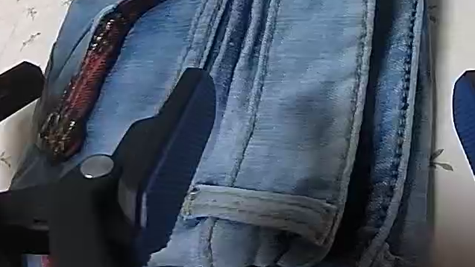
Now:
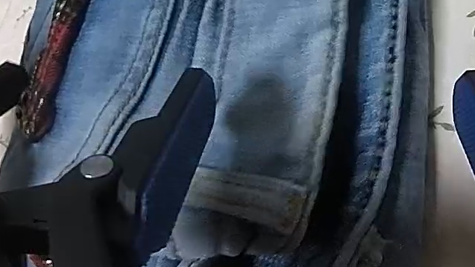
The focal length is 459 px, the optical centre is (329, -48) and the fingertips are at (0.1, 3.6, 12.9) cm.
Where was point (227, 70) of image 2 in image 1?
[261, 108]
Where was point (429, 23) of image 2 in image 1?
[433, 78]
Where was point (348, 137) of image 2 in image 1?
[366, 169]
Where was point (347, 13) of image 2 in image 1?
[368, 66]
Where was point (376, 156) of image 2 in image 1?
[389, 186]
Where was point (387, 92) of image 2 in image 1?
[400, 133]
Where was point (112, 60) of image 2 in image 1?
[148, 92]
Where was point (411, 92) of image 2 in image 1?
[418, 136]
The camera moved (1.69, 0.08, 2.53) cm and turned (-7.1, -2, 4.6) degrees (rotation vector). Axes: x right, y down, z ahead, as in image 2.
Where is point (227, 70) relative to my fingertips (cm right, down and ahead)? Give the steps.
Same point in image 1: (261, 108)
Lens distortion: small
With the camera's turn undone = (261, 108) rotated by (7.1, 2, -4.6) degrees = (289, 50)
Disparity in x = 289 - 227 = 62 px
Pixels from centre = 289 - 329 = -40 px
Depth = (focal length * move right - pixels from centre * move ahead) / disparity = (459 * 1.69 - (-40) * 2.53) / 62 = (775.71 - (-101.2)) / 62 = 876.91 / 62 = 14.1 cm
Right of the camera: about -3.3 cm
Down from the camera: about 3.8 cm
From the fingertips = (right, down, depth) - fingertips = (-3.3, 3.8, 14.1) - (0.1, 3.6, 12.9) = (-3.4, 0.2, 1.2) cm
Would closing now pinch that exact spot? maybe
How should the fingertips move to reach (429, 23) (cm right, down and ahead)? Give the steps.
Same point in image 1: (433, 78)
Lens distortion: too large to triangulate
Depth: about 16.0 cm
Right of the camera: about 3.6 cm
Down from the camera: about 2.6 cm
From the fingertips = (right, down, depth) - fingertips = (3.6, 2.6, 16.0) - (0.1, 3.6, 12.9) = (3.5, -1.0, 3.1) cm
Would closing now pinch that exact spot? no
